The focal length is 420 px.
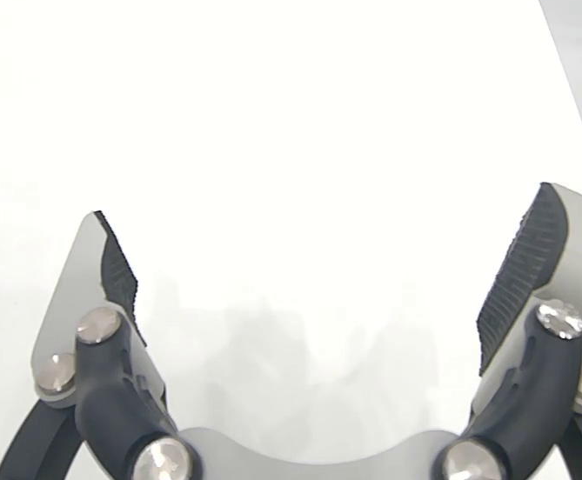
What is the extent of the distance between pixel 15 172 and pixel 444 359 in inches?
8.81

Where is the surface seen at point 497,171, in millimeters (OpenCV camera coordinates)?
(117, -36, 232)

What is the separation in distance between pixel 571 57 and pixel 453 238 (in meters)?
1.37

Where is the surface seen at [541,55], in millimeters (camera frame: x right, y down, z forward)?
(182, -130, 274)

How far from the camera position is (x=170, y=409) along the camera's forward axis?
0.592 ft

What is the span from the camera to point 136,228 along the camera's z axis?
0.21 meters

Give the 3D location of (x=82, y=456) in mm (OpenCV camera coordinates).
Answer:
(-76, 78, 174)

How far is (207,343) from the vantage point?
19.0 centimetres

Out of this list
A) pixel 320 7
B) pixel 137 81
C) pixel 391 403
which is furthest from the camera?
pixel 320 7

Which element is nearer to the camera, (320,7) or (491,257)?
(491,257)

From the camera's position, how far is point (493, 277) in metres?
0.20

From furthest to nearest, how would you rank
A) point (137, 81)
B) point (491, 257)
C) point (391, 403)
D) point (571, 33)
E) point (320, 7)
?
point (571, 33)
point (320, 7)
point (137, 81)
point (491, 257)
point (391, 403)

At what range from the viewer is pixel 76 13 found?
26.8cm

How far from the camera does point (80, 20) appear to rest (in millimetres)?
265

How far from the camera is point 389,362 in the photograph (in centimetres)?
18.9

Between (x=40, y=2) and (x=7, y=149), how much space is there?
4.78 inches

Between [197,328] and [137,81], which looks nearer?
[197,328]

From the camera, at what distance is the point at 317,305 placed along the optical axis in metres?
0.20

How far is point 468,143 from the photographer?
9.39 inches

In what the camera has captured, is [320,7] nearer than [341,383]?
No

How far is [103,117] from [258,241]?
0.375ft

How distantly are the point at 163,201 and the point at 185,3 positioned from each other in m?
0.16

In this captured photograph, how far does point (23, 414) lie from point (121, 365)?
130mm
